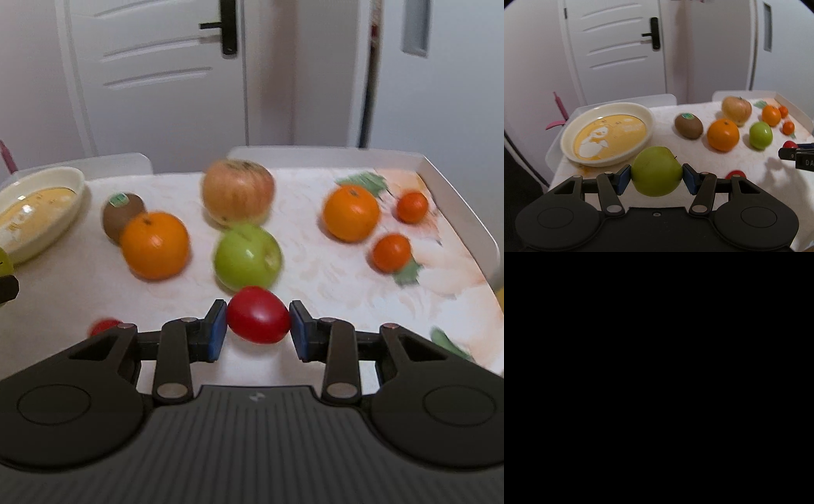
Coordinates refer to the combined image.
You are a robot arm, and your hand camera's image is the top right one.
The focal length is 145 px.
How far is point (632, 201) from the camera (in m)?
0.185
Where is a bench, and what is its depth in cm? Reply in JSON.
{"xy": [698, 155], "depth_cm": 24.2}
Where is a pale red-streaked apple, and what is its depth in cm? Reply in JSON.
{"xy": [736, 109], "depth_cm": 26.5}
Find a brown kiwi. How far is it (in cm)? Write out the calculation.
Location: (688, 126)
Edge pixels: (675, 117), (701, 134)
Apparent size = √((701 - 675)² + (134 - 117)²) = 31 px
Actual size ≈ 6.1 cm
Distance = focal length × actual size / apparent size = 145 × 6.1 / 31 = 28.5 cm
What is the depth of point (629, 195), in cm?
19.2
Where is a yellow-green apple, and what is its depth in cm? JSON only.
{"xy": [656, 171], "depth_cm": 12.3}
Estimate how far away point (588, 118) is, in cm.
33.0
